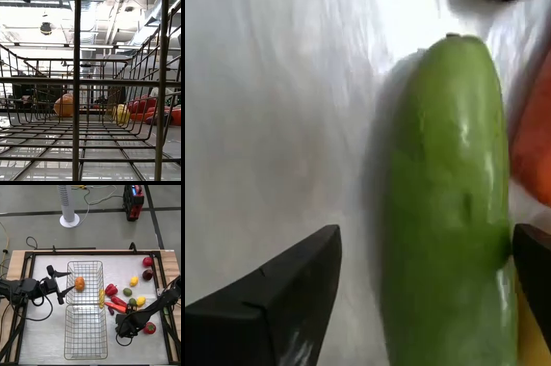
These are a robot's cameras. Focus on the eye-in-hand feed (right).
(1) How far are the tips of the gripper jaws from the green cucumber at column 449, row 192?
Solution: 0.7 in.
